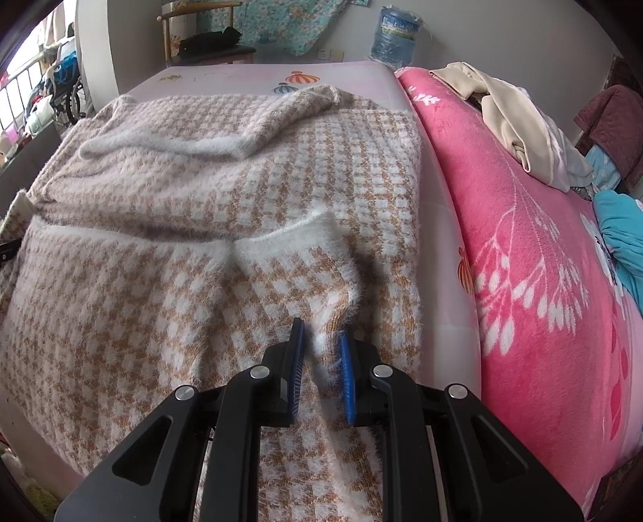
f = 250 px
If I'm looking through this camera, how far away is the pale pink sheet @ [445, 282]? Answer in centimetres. 14.5 centimetres.
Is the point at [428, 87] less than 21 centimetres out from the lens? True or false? False.
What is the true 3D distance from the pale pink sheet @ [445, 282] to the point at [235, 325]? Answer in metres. 0.128 metres.
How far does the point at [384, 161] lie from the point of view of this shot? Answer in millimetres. 169 millimetres.
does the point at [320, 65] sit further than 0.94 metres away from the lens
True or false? False.
